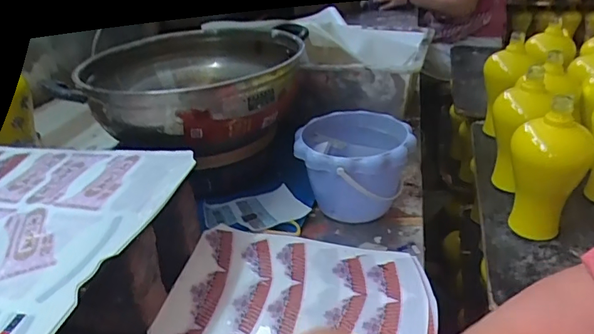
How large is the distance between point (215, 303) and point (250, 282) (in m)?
0.047

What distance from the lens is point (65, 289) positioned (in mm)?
364

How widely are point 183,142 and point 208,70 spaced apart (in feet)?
0.750

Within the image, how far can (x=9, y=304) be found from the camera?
0.355 meters

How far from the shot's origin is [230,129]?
0.608m

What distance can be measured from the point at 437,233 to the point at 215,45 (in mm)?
766

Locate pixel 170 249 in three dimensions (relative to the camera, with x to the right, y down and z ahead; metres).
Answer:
(-0.136, 0.089, 0.499)

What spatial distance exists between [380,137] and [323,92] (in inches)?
7.80

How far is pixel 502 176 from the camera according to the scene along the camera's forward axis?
0.826 meters

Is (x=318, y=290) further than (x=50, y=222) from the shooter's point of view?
Yes

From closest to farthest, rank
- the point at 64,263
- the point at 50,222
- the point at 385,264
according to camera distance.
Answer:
1. the point at 64,263
2. the point at 50,222
3. the point at 385,264

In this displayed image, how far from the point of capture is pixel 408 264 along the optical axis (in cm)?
56.3

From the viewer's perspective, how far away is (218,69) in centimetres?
77.9

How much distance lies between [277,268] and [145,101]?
0.259 meters

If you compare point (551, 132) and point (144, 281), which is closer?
point (144, 281)

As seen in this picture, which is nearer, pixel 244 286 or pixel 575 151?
pixel 244 286

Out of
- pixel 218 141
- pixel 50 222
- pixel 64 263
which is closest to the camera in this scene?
pixel 64 263

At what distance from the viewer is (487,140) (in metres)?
1.063

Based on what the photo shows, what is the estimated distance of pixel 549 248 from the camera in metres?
0.686

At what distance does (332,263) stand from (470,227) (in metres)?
0.792

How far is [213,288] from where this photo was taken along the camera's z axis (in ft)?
1.758

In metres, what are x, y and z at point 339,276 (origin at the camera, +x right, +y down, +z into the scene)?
(0.050, 0.129, 0.550)

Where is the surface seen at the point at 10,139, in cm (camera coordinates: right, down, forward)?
(-41.1, -4.0, 67.0)
